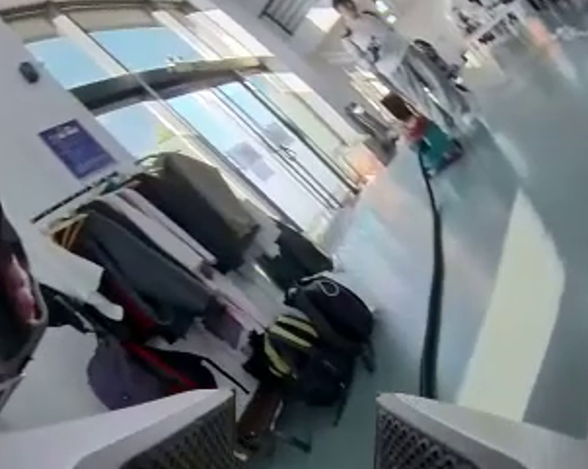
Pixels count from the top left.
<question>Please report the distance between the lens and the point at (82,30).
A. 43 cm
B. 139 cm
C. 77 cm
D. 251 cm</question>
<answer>D</answer>
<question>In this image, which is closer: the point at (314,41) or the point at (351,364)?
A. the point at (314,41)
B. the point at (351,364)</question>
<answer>B</answer>
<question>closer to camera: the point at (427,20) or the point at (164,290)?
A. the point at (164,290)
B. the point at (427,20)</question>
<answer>A</answer>
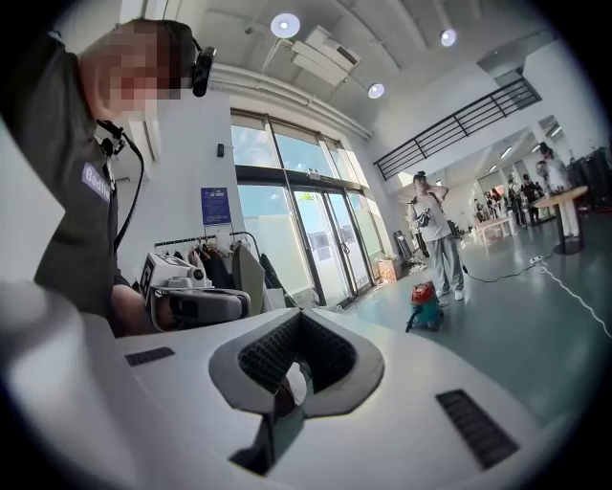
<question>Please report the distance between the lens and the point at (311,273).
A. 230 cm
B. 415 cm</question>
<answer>A</answer>
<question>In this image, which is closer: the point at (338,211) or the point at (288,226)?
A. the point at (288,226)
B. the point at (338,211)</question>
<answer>A</answer>
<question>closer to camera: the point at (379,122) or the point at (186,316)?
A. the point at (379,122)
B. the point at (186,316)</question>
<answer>B</answer>
